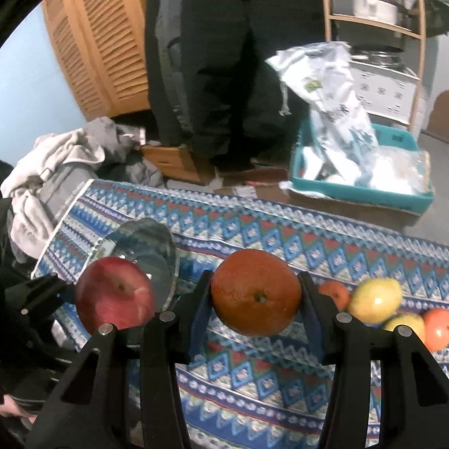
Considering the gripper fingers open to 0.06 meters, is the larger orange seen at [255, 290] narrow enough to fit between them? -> Yes
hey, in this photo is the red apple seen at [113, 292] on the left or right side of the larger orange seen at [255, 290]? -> Left
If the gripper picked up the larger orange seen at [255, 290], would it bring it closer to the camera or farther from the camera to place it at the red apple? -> Farther
